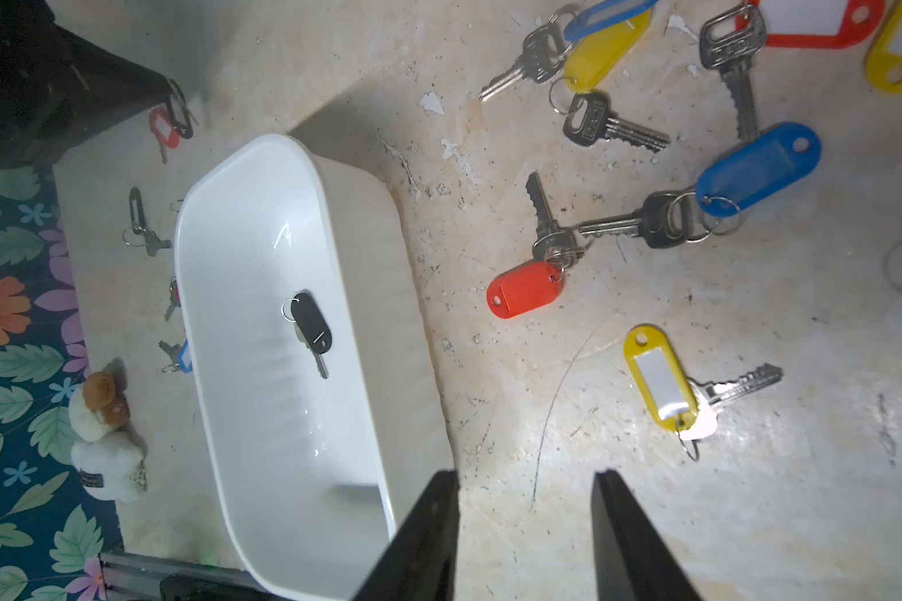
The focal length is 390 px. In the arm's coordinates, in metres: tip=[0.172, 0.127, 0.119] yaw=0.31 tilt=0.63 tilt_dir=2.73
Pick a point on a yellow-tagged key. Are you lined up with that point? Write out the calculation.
Yellow-tagged key: at (649, 355)
Where the gripper would land if lowered vertically: (620, 368)
Error right in the image ≈ 0.014 m
Error up in the image ≈ 0.008 m
Image right, in the arm's axes = (cos(yaw), sin(yaw)) = (cos(0.31), sin(0.31)) = (0.952, 0.305)
Image up, in the arm's axes = (-sin(yaw), cos(yaw)) = (-0.305, 0.952)
Move = error right · image right + error up · image up = 0.014 · (0.952, 0.305) + 0.008 · (-0.305, 0.952) = (0.011, 0.012) m
Target = tip + move = (0.172, 0.127) + (0.011, 0.012) = (0.183, 0.139) m
Length of the move = √(0.011² + 0.012²) = 0.016 m
Lined up (within 0.02 m)? 0.016 < 0.02, so yes
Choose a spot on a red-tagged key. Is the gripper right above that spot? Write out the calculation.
Red-tagged key: at (525, 288)
Where the gripper would land if lowered vertically: (620, 368)
Error right in the image ≈ -0.051 m
Error up in the image ≈ 0.035 m
Image right, in the arm's axes = (cos(yaw), sin(yaw)) = (cos(0.31), sin(0.31)) = (0.952, 0.305)
Image up, in the arm's axes = (-sin(yaw), cos(yaw)) = (-0.305, 0.952)
Move = error right · image right + error up · image up = -0.051 · (0.952, 0.305) + 0.035 · (-0.305, 0.952) = (-0.059, 0.018) m
Target = tip + move = (0.172, 0.127) + (-0.059, 0.018) = (0.113, 0.145) m
Length of the move = √((-0.059)² + 0.018²) = 0.062 m
Lined up (within 0.02 m)? 0.062 ≥ 0.02, so no
